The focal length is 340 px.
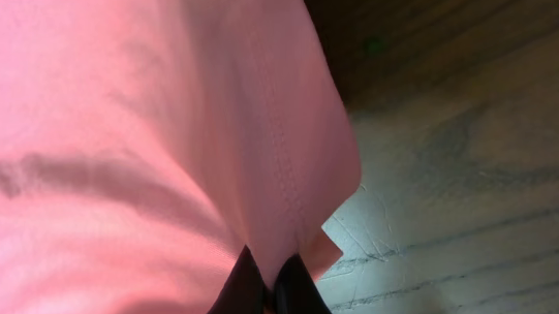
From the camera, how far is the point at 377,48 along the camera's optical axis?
0.143m

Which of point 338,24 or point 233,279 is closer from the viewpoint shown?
point 233,279

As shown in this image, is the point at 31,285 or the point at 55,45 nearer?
the point at 55,45

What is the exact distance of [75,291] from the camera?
0.197 meters

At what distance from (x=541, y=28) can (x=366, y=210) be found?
0.103m

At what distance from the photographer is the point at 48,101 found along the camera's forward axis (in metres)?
0.170

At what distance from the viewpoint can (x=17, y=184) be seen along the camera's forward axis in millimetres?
184

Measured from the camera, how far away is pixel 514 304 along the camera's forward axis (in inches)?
6.45

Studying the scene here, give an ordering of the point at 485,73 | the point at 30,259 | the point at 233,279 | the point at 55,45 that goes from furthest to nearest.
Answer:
the point at 30,259, the point at 55,45, the point at 485,73, the point at 233,279

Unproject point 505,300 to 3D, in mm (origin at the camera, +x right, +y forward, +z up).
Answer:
(108, 164, -68)

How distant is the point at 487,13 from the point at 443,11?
0.016 m

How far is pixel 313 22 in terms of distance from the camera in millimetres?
145

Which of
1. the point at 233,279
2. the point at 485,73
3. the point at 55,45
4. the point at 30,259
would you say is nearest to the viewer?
the point at 233,279

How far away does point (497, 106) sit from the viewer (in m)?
0.142

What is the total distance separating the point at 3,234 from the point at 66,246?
4.4 centimetres

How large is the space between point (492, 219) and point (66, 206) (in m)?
0.216

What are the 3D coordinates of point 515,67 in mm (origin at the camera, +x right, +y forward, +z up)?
(96, 136, 36)

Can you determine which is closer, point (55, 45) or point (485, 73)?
point (485, 73)

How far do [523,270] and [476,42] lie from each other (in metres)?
0.106

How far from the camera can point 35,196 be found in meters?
0.184

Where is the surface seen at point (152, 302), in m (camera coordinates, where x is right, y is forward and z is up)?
(-0.072, 0.189, -0.082)

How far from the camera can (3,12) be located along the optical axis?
0.158m

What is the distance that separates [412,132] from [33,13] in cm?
18.9
